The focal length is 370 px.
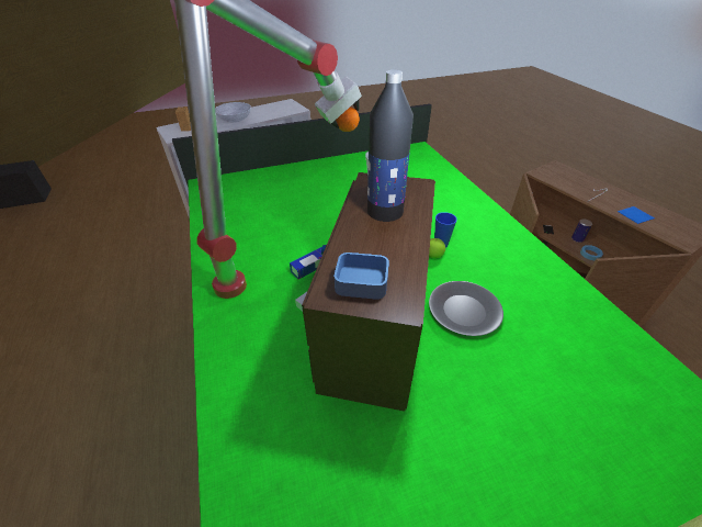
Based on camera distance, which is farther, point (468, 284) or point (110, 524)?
point (110, 524)

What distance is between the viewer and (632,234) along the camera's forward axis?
2007 millimetres

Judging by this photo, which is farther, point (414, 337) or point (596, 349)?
point (596, 349)

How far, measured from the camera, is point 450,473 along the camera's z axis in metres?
0.750

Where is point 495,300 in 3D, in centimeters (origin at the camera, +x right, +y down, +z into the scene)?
(41.6, 10.6, 107.3)

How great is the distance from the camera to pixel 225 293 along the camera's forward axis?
1091 millimetres

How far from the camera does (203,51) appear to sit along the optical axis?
2.457 ft

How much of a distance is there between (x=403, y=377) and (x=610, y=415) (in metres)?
0.496

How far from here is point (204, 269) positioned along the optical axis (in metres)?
1.205

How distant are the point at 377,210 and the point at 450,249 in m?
0.503

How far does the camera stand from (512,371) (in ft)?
3.020

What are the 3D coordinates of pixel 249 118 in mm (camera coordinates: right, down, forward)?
(-526, -753, 1928)

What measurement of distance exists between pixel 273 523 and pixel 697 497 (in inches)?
31.87

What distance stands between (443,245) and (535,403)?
530mm

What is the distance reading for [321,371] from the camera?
31.81 inches

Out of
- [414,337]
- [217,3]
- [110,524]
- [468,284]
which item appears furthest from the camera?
[110,524]

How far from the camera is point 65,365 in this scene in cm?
192.1

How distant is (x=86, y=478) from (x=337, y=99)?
176.7 centimetres

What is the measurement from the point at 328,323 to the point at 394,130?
0.394 metres

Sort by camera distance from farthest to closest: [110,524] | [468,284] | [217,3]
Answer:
[110,524]
[468,284]
[217,3]

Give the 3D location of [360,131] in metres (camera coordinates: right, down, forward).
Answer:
(0.044, -0.625, 1.759)

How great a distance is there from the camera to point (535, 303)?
42.76 inches

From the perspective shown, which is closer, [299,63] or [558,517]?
[558,517]
